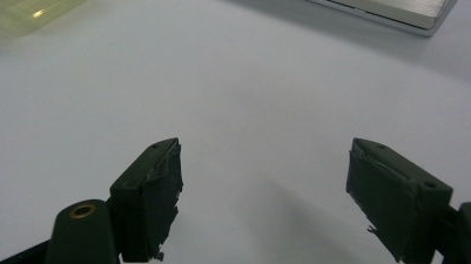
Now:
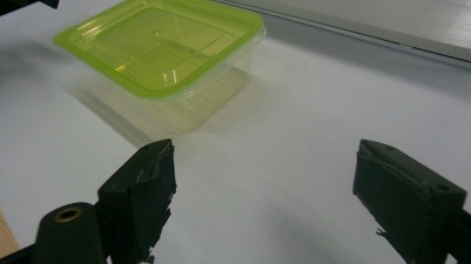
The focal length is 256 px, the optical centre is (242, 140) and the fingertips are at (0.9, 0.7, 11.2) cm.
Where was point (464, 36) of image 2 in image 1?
[413, 1]
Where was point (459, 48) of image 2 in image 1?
[409, 13]
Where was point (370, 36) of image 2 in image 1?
[327, 0]
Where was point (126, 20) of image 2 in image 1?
out of view
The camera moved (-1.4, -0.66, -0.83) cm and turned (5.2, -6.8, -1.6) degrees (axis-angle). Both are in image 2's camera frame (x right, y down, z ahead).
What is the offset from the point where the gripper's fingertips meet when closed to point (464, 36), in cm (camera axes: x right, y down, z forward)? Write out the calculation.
Same point in image 1: (413, 1)
Lens distortion: small, but the shift is too small to rely on once the turn is undone
Depth by eye ~ 20.4 cm
Right of the camera = (x - centre x) * depth / focal length = (464 - 242) * 20.4 / 256 = 17.7 cm
Down from the camera = (y - centre y) * depth / focal length = (36 - 140) * 20.4 / 256 = -8.3 cm
From the fingertips = (right, down, depth) - fingertips = (17.7, -8.3, 20.4) - (0.9, 0.7, 11.2) = (16.8, -9.0, 9.2) cm
Would closing now pinch that exact spot? no
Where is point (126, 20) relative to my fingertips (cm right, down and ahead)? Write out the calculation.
Same point in image 1: out of view, so can't triangulate
Depth by eye ~ 24.2 cm
Right of the camera ~ -11.1 cm
Down from the camera ~ -11.5 cm
From the fingertips = (right, down, depth) - fingertips = (-11.1, -11.5, 24.2) - (0.9, 0.7, 11.2) = (-12.0, -12.2, 13.0) cm
Would closing now pinch that exact spot? no
